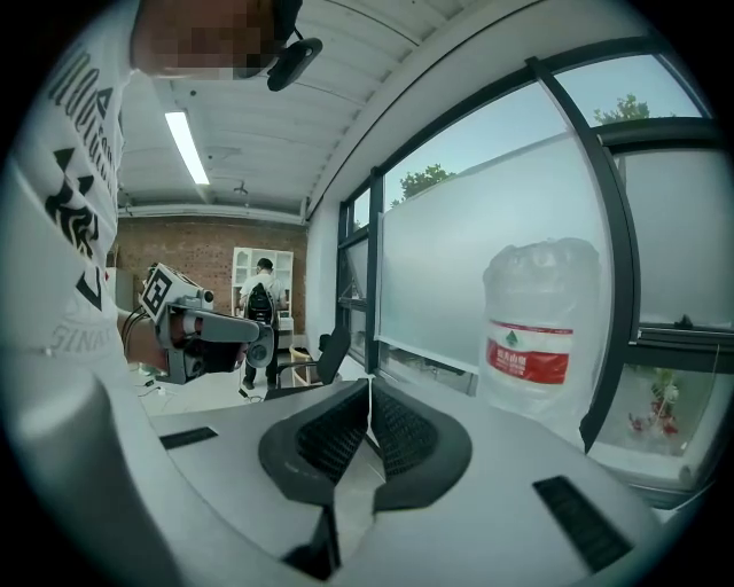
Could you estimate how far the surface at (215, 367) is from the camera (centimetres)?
20.2 centimetres.
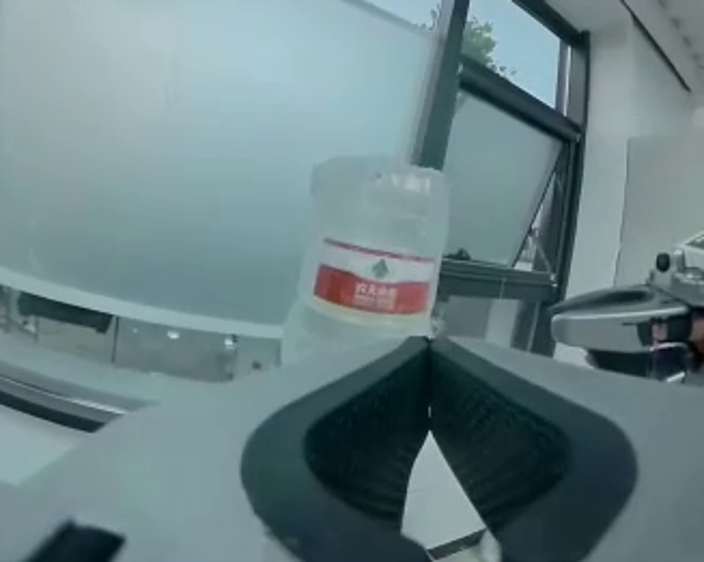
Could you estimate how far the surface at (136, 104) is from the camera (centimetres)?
82.0 centimetres.
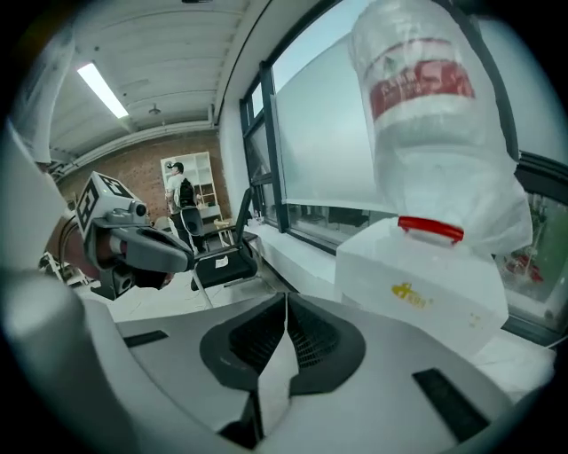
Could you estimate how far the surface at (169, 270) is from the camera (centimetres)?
12.2 centimetres.
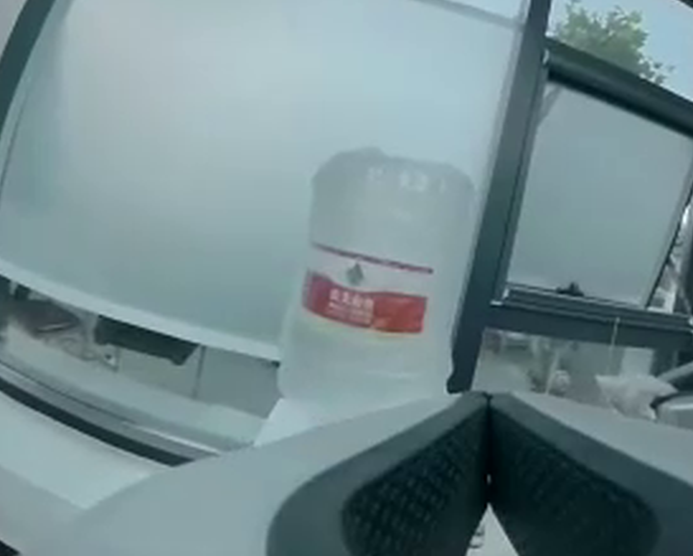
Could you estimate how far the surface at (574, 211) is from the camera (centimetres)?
112.3 centimetres.
